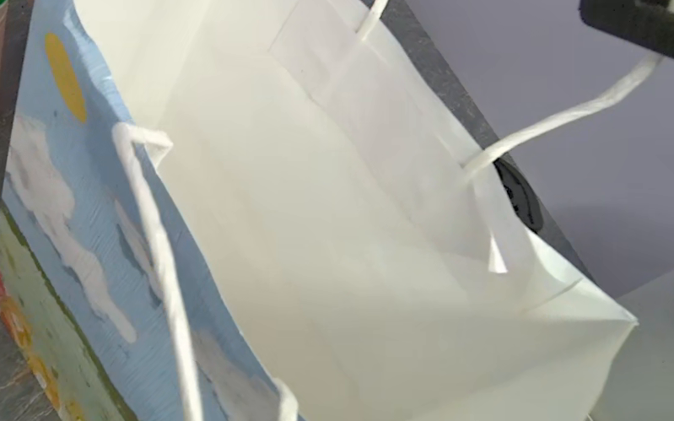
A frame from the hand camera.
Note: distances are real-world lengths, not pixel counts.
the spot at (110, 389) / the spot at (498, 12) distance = 28in
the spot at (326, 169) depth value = 10in
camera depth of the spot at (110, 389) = 10in
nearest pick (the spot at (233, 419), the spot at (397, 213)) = The spot at (233, 419)
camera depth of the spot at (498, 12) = 32in
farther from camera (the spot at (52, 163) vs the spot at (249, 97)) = The spot at (249, 97)
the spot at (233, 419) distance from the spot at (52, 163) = 5in
